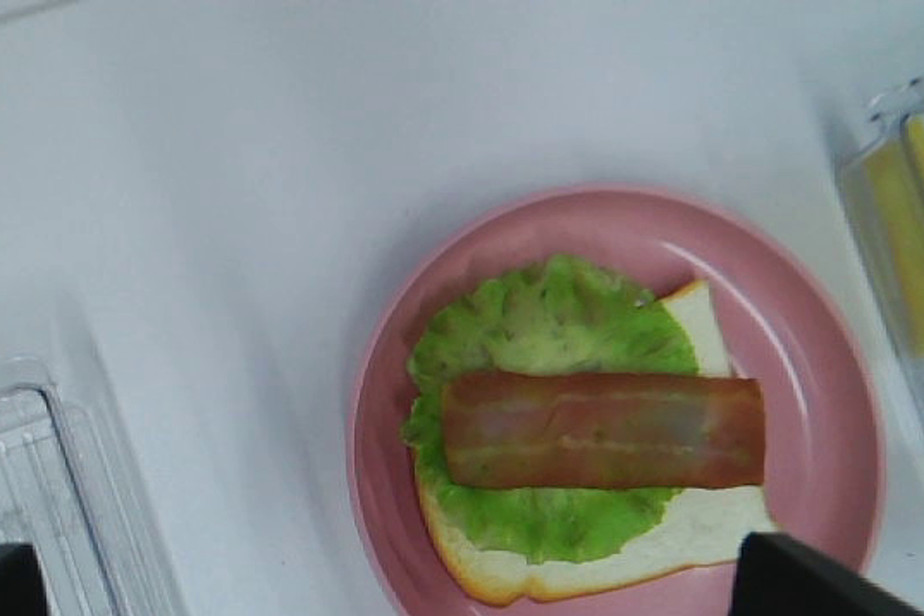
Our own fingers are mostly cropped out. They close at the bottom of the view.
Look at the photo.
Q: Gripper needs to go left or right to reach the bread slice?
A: Right
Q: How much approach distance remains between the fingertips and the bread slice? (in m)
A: Around 0.187 m
